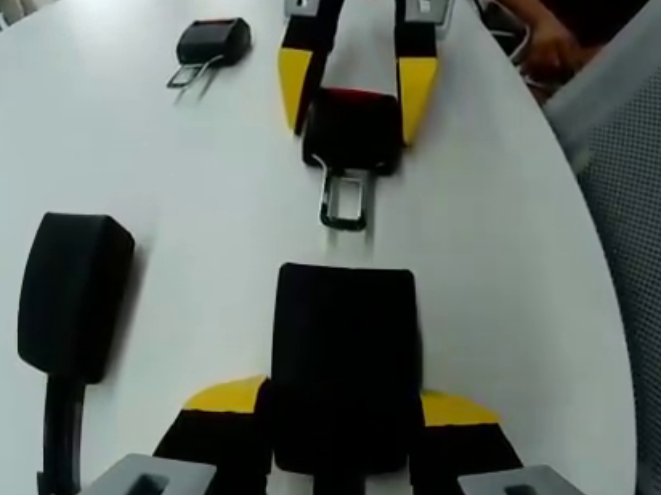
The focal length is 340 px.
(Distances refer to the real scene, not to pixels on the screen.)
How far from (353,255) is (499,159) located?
113 millimetres

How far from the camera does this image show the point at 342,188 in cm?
16.9

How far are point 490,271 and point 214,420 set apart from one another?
0.133 meters

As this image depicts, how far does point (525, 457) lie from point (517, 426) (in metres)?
0.016

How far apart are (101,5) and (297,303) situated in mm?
554

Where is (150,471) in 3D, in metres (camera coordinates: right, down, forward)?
(-0.040, 0.051, 0.056)

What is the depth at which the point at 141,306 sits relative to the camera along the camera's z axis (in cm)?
13.6

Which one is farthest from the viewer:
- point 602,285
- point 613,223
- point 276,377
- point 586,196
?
point 586,196

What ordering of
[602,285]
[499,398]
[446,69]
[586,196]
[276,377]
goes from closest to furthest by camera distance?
[276,377] → [499,398] → [602,285] → [586,196] → [446,69]

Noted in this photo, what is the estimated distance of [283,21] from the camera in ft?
0.846

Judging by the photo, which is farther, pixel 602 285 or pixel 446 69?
pixel 446 69

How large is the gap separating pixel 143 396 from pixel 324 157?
13.9 cm

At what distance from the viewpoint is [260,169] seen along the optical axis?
0.569ft

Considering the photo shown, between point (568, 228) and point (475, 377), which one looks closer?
point (475, 377)

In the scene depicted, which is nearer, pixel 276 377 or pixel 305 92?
pixel 276 377

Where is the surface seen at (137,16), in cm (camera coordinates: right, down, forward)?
(-23.3, -27.1, 28.4)

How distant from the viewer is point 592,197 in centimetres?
19.2

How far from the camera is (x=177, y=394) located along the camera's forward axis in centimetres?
12.0

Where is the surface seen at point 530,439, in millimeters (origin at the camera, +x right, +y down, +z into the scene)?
(87, 86, 112)

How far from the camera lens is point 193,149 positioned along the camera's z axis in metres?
0.180

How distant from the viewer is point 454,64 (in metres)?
0.232

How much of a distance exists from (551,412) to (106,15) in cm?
59.0

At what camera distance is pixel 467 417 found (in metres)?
0.084
